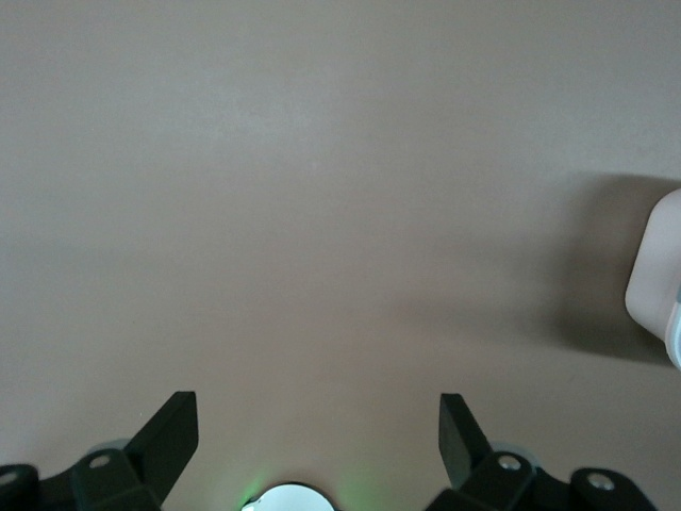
extra camera distance pixel <582, 394> compared to pixel <458, 50>: 3.2 inches
distance from camera to pixel <285, 446>: 26.7 inches
pixel <628, 195> depth estimate: 21.9 inches
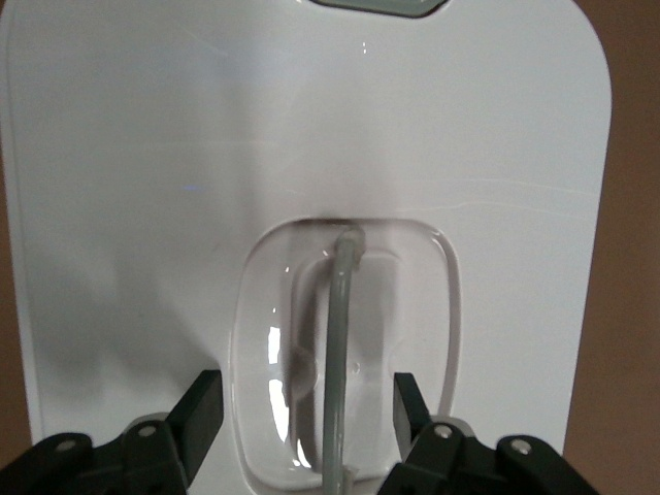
distance from camera to pixel <242, 159>: 5.4 inches
pixel <315, 44> depth estimate: 5.3 inches
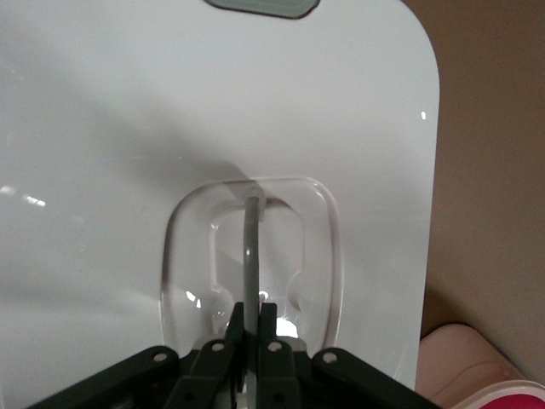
distance from camera to pixel <60, 139>: 5.2 inches
pixel <243, 140> depth estimate: 6.0 inches
